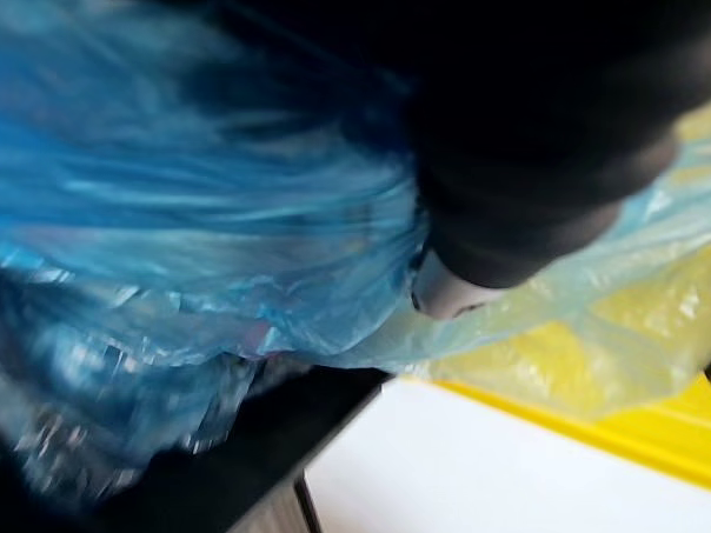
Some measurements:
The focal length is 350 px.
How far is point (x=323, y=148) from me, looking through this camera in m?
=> 0.090 m.
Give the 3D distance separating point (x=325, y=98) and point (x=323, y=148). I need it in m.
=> 0.012 m.
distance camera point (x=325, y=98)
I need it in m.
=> 0.081 m.
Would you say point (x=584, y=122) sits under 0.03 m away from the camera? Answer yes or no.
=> No.
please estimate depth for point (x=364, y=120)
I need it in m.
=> 0.083 m.
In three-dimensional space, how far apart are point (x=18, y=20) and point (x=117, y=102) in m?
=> 0.020 m.
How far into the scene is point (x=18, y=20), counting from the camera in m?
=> 0.065 m.
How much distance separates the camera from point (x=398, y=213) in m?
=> 0.102 m.
